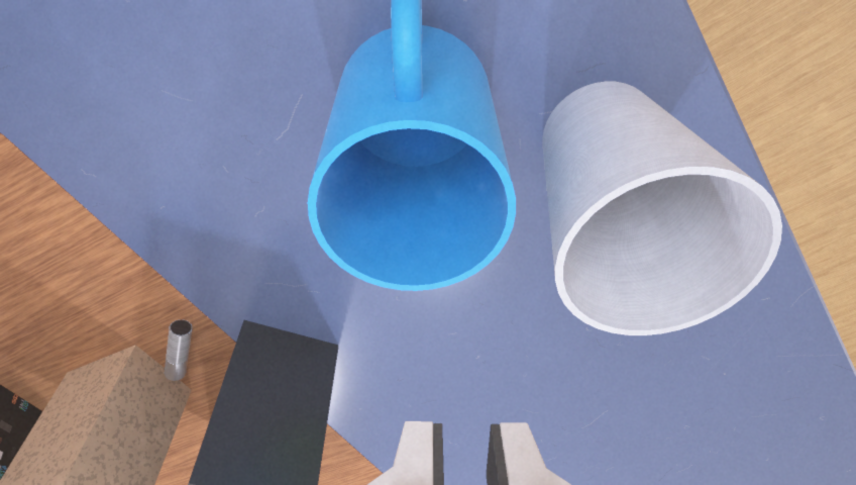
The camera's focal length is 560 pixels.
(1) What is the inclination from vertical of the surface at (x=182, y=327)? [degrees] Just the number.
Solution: 0
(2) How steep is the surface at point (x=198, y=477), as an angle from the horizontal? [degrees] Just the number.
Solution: 90
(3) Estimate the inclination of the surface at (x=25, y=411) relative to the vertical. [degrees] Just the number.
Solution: 23
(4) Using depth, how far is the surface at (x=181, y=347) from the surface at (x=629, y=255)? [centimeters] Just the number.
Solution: 29
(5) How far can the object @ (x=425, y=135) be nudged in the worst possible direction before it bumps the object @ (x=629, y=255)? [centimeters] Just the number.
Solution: 2
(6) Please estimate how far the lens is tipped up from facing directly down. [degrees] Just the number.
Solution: 39
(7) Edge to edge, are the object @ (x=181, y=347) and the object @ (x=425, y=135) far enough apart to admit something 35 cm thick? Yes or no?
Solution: No.
